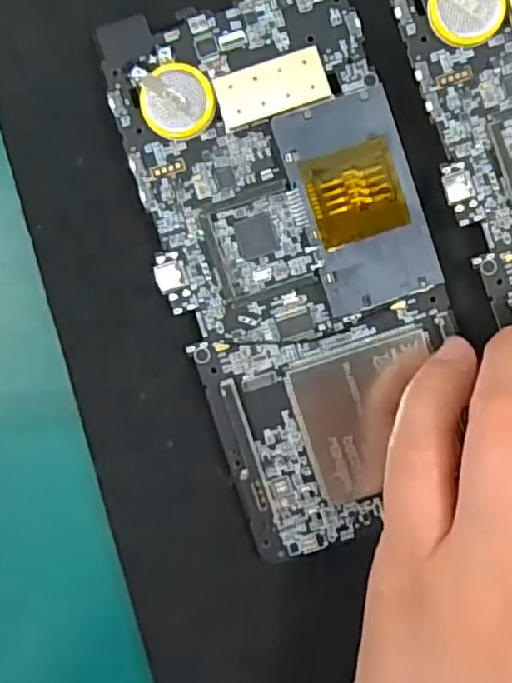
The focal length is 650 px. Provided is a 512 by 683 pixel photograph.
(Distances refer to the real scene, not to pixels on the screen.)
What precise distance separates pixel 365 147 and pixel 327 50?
0.029 metres

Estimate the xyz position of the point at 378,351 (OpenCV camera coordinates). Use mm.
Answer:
(34, 3, 179)

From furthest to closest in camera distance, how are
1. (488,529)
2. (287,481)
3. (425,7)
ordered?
1. (287,481)
2. (425,7)
3. (488,529)

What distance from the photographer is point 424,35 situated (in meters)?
0.166

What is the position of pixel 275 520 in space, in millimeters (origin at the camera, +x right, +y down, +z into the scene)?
(6, 50, 190)

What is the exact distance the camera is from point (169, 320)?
0.189m

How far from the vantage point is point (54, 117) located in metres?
0.188

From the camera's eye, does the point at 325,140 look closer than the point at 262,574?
Yes

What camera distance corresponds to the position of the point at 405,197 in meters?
0.170

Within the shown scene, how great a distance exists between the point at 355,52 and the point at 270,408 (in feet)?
0.335

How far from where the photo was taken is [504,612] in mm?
135

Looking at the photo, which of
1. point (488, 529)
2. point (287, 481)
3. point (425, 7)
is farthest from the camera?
point (287, 481)

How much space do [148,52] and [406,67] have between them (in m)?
0.071

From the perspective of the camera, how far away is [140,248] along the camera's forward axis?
0.620ft

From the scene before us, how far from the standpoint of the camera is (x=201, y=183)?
17.8cm

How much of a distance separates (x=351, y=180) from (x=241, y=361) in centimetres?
5.9

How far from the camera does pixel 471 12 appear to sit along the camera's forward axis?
0.528 ft

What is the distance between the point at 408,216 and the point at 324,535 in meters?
0.093

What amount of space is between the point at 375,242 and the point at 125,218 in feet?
0.239

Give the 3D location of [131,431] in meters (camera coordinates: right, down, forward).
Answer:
(-0.036, 0.025, 0.197)

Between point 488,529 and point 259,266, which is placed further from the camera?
point 259,266

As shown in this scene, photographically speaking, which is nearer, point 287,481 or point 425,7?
point 425,7

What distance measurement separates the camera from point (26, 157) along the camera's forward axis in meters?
0.190
